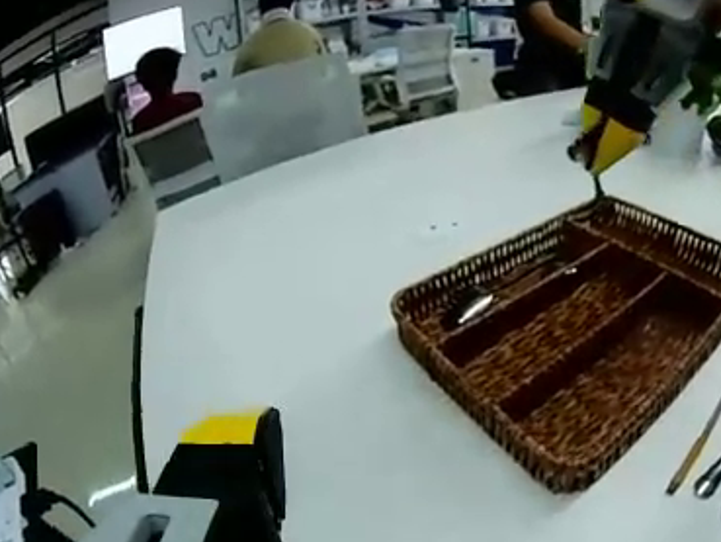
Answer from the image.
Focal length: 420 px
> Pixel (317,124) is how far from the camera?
Approximately 115.2 cm
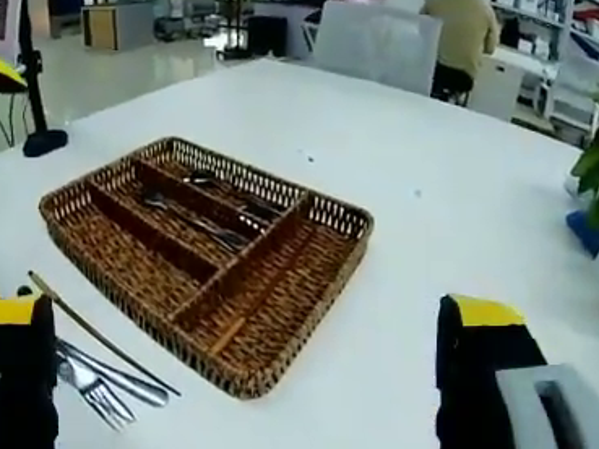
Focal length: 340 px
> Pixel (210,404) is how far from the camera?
Approximately 25.5 cm
